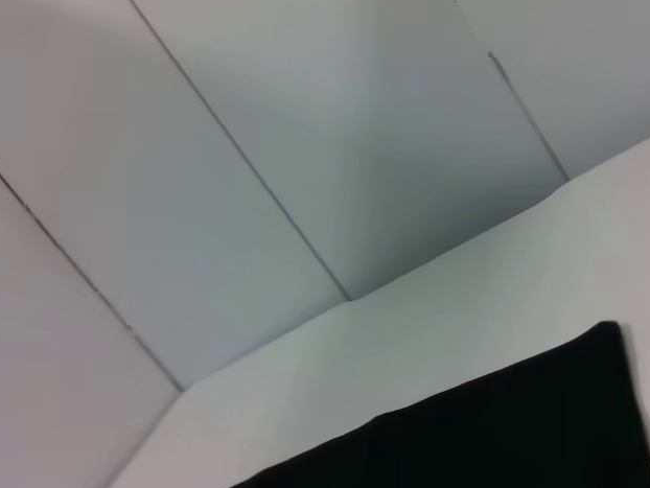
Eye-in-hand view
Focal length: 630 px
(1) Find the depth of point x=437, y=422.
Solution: 553 millimetres
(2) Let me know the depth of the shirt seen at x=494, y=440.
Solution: 483 millimetres
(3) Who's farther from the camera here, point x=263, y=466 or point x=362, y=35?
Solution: point x=362, y=35
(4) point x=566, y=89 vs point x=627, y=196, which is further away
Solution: point x=566, y=89
